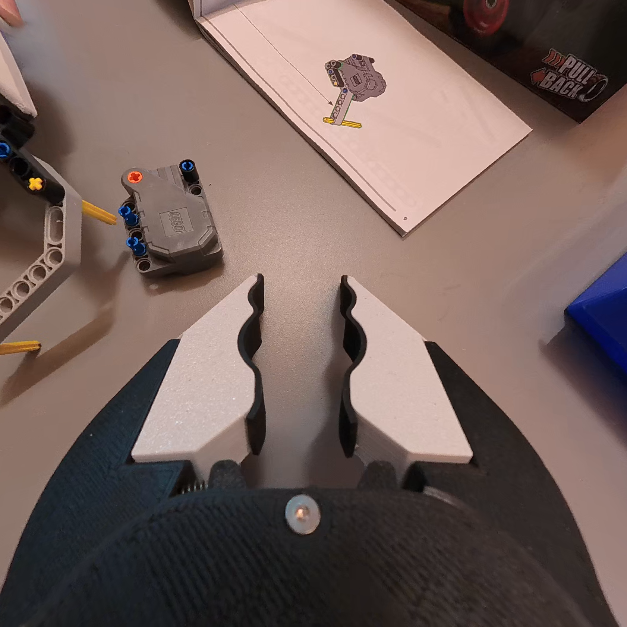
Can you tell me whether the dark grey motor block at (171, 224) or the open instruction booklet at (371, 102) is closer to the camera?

the dark grey motor block

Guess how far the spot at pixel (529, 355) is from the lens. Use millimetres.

163 millimetres

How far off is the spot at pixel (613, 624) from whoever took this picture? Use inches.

1.8 inches

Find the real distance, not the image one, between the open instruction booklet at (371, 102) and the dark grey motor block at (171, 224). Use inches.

6.0 inches

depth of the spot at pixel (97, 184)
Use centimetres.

15.5 centimetres

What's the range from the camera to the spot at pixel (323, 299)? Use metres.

0.156 metres

